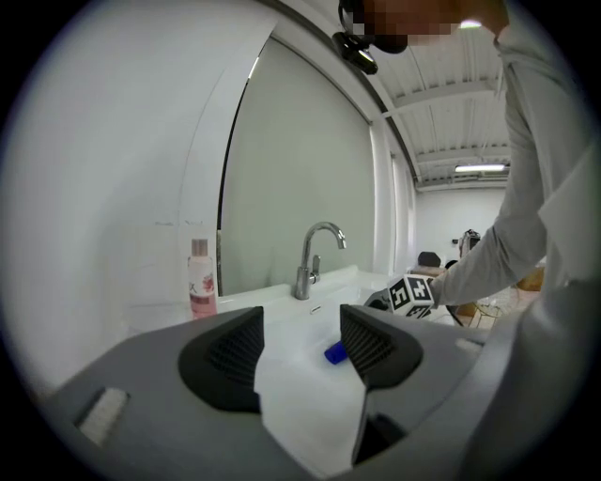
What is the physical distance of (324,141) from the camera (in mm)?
832

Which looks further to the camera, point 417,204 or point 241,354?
point 417,204

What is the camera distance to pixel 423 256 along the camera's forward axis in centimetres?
211.9

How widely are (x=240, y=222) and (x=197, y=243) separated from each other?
0.291 meters

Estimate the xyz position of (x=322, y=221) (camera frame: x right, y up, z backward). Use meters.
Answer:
(0.117, 0.103, -0.821)

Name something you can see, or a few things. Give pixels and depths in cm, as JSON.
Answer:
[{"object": "blue bottle", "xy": [336, 354], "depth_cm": 33.0}]

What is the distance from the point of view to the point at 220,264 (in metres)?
0.452

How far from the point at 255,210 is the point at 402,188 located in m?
2.615

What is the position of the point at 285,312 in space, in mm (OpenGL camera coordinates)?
(-48, -212, -375)

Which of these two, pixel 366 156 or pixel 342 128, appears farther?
pixel 366 156

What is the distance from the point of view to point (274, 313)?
362 mm

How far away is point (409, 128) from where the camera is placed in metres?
1.637

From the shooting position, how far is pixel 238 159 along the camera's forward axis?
0.480 metres

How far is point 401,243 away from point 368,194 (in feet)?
4.751

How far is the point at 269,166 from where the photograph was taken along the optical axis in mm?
575

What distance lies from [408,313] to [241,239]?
1.779 feet

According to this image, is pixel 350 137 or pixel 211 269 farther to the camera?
pixel 350 137

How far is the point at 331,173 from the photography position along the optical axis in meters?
0.880
